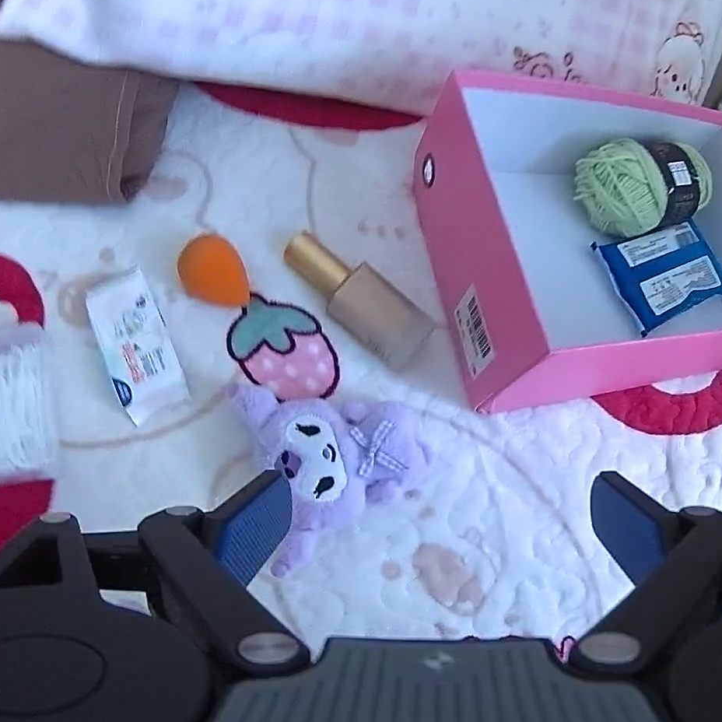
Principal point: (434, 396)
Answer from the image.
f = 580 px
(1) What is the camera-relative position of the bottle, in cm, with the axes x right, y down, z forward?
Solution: [-4.5, -2.6, 36.1]
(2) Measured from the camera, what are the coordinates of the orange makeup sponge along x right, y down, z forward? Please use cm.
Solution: [-13.5, -4.3, 33.2]
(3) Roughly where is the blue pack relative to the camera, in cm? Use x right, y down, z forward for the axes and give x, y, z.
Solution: [19.3, -5.9, 45.9]
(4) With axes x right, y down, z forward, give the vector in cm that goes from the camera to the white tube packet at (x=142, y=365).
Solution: [-16.9, 1.2, 30.6]
